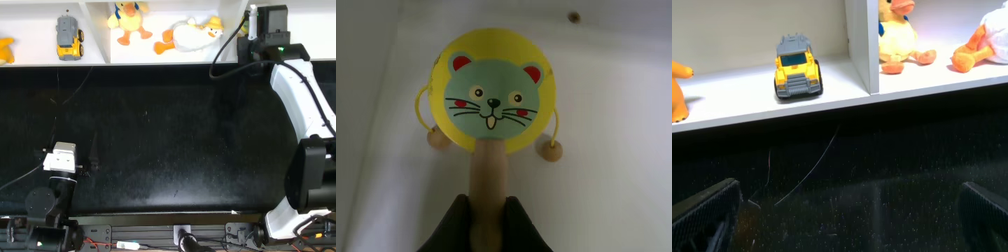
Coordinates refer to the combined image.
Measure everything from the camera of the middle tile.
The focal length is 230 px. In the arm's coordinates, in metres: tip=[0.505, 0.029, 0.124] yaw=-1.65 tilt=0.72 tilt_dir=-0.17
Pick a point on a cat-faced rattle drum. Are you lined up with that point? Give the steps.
Cat-faced rattle drum: at (490, 105)
Spot straight below the gripper: (486, 198)
Gap right in the picture: about 0.000 m
Gap up in the picture: about 0.038 m
Picture right, in the arm's axes = (cos(yaw), sin(yaw)) = (cos(-1.65), sin(-1.65)) = (-0.079, -0.997)
Picture up, in the arm's axes = (-sin(yaw), cos(yaw)) = (0.997, -0.079)
Move = gap right * picture right + gap up * picture up = 0.000 * (-0.079, -0.997) + 0.038 * (0.997, -0.079) = (0.038, -0.003) m
New position = tip + move = (0.505, 0.029) + (0.038, -0.003) = (0.543, 0.026) m
Length of the move = sqrt(0.038^2 + (-0.003)^2) = 0.038 m
Lined up (within 0.02 m)? 0.038 >= 0.02, so no
